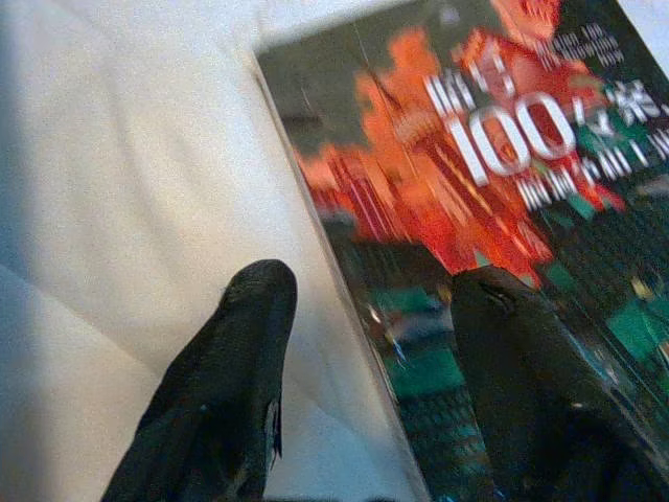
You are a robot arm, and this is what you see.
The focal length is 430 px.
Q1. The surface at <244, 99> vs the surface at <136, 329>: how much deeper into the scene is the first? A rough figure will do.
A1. 3 centimeters.

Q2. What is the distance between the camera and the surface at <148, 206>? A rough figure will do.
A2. 15 centimeters.

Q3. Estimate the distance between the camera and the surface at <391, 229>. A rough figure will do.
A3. 15 centimeters.

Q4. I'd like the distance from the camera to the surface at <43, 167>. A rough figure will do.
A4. 16 centimeters.

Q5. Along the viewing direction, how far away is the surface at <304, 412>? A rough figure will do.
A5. 13 centimeters.

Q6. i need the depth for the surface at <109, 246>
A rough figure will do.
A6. 15 centimeters.

